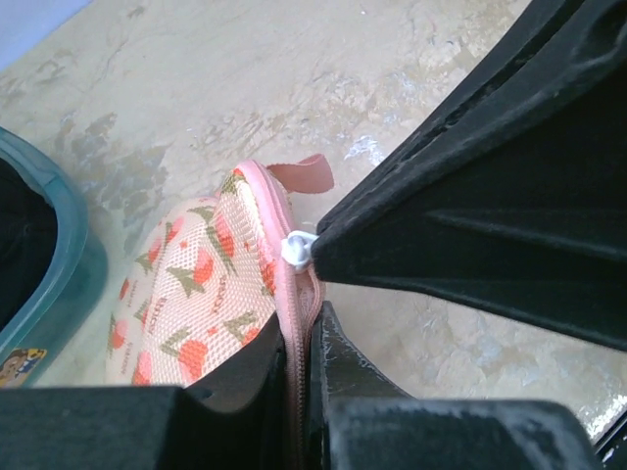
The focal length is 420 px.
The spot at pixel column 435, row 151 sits 8.4 cm from the camera.
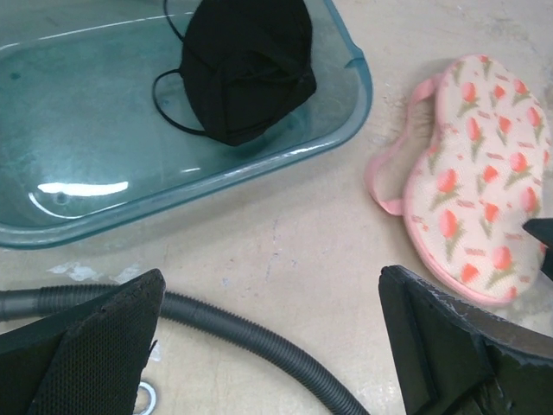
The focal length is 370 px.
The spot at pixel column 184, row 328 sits 33.6 cm from the camera.
